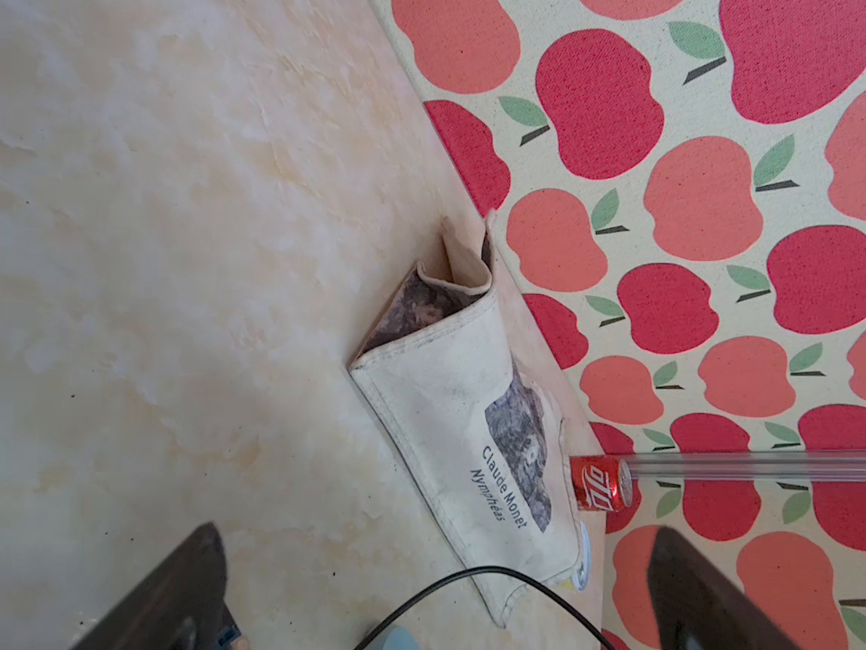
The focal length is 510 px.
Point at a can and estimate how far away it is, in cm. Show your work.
Position in the image: (599, 474)
Edges: (573, 483), (632, 483)
Size in the image = 632 - 573 = 59 px
Actual size: about 7.5 cm
Distance = focal length * actual size / size in the image = 510 * 7.5 / 59 = 64.8 cm
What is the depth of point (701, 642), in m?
0.08
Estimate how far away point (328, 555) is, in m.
0.38
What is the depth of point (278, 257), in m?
0.39
